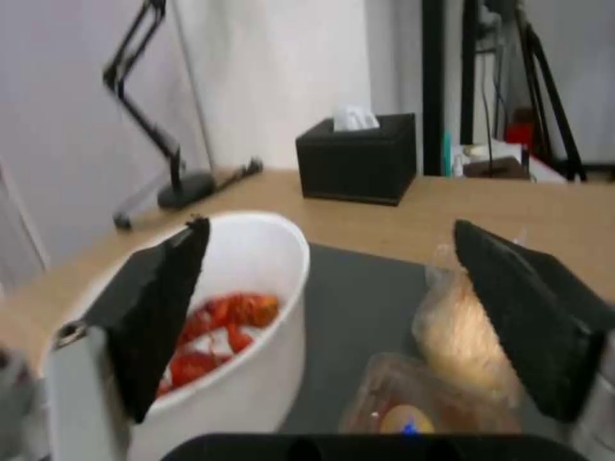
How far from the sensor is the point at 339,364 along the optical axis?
0.309 m

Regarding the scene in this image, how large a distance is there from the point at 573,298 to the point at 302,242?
0.237m

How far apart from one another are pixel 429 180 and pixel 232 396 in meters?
0.497

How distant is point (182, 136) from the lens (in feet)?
2.940

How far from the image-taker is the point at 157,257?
3.73 inches

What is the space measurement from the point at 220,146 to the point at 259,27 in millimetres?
295

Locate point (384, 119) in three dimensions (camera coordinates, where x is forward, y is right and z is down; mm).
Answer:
(583, 144, -153)

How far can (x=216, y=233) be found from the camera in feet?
1.247

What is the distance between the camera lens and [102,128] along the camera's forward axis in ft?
2.598

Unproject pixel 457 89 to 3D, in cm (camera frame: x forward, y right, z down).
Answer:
(112.8, 54.4, -37.8)

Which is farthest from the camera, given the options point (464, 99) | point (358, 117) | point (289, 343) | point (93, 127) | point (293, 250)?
point (464, 99)

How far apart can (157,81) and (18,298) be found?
1.677 ft

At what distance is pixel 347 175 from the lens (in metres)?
0.561

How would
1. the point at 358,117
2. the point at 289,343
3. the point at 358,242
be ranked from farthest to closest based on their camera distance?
the point at 358,117 > the point at 358,242 > the point at 289,343

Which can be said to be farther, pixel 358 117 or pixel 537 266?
pixel 358 117

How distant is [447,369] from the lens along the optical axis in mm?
248

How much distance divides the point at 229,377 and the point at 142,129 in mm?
666

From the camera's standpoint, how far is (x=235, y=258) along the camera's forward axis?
37.9 centimetres

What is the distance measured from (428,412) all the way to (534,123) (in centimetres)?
243.1

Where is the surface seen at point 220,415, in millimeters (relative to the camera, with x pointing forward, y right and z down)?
(208, -59, 95)

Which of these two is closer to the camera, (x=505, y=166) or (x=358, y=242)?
(x=358, y=242)

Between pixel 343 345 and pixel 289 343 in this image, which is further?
pixel 343 345

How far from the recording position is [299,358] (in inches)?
11.15
